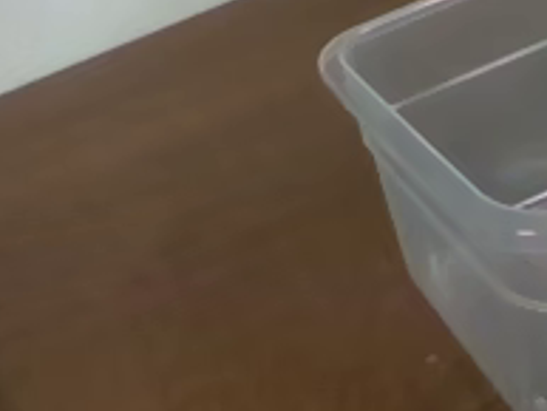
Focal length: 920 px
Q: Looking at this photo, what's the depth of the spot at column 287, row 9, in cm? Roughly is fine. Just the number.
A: 60
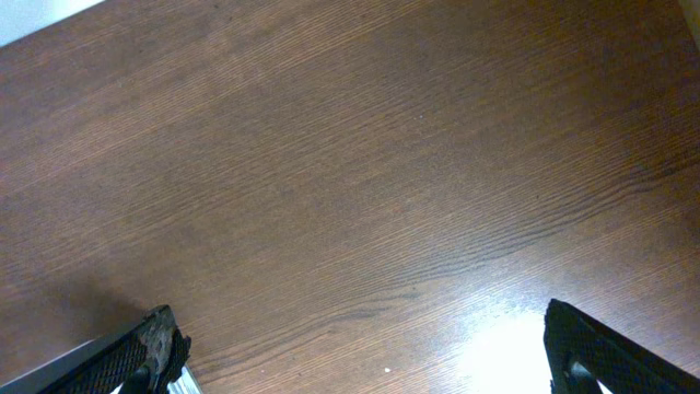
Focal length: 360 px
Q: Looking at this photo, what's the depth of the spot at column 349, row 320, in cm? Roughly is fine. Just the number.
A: 37
